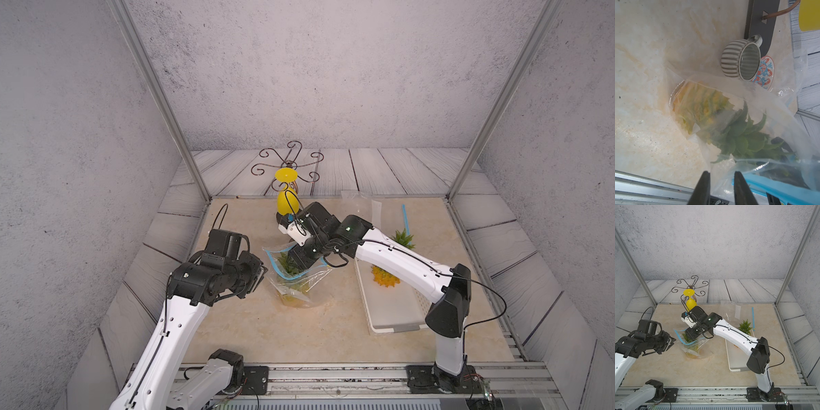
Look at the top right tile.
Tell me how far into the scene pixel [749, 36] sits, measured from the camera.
35.4 centimetres
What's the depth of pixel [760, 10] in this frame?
35.0 centimetres
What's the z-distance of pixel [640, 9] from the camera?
21.2 centimetres
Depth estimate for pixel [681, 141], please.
33.1 centimetres
